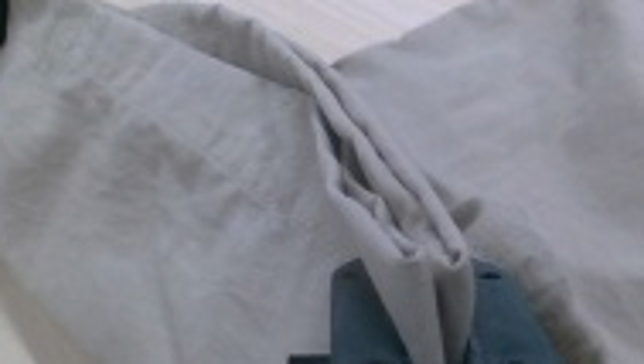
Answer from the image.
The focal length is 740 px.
depth reading for the point at (598,236): 0.24 metres
the point at (591,175) z distance from camera: 0.26 metres
depth reading for the point at (103,45): 0.21 metres
